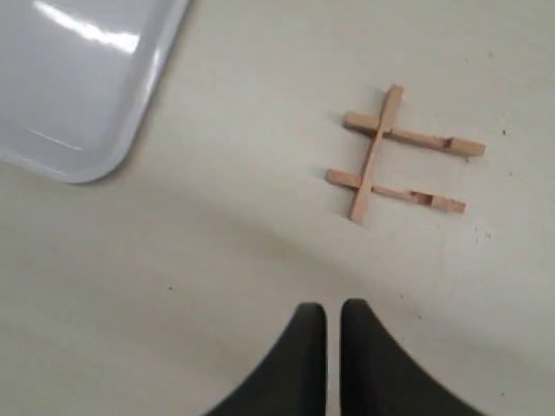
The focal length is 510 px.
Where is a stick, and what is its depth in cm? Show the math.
Pixel: (393, 100)
Edges: (353, 221), (397, 85)
Size in the image = √((397 − 353)² + (221 − 85)²) = 143 px
True size ≈ 7.9 cm
Depth = focal length × true size ÷ size in the image = 510 × 7.9 ÷ 143 = 28.2 cm
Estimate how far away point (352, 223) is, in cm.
28.8
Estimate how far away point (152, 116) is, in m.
0.283
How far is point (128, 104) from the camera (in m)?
0.276
